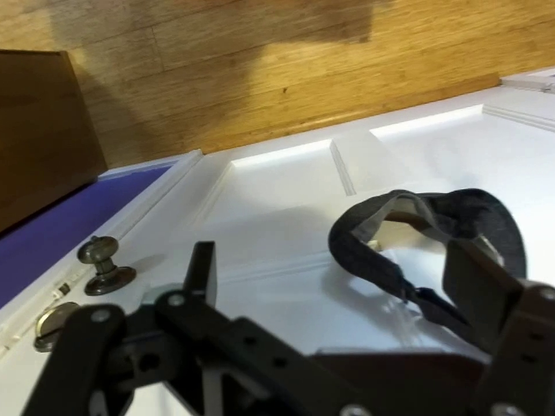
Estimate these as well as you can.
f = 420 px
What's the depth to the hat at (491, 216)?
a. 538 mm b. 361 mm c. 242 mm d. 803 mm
b. 361 mm
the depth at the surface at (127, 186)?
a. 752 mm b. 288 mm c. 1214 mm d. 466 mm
c. 1214 mm
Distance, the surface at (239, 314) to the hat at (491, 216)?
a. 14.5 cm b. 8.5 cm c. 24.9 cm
c. 24.9 cm
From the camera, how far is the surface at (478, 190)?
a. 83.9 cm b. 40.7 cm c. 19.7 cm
b. 40.7 cm
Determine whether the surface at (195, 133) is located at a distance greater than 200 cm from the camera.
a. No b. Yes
a. No
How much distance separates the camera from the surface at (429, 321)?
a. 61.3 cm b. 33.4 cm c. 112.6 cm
b. 33.4 cm
